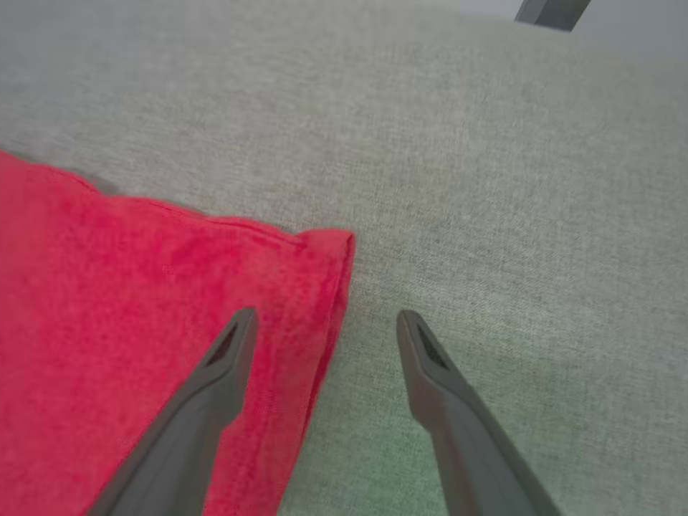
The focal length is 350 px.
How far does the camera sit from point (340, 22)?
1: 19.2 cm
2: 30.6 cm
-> 1
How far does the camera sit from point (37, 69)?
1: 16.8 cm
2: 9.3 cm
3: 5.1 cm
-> 1
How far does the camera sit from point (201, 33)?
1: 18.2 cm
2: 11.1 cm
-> 1
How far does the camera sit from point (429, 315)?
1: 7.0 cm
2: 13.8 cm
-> 2
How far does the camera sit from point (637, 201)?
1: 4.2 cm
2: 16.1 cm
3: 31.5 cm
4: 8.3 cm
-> 2
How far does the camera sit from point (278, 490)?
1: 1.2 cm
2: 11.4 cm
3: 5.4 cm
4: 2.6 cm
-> 2
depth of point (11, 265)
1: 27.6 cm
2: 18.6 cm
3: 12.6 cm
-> 3
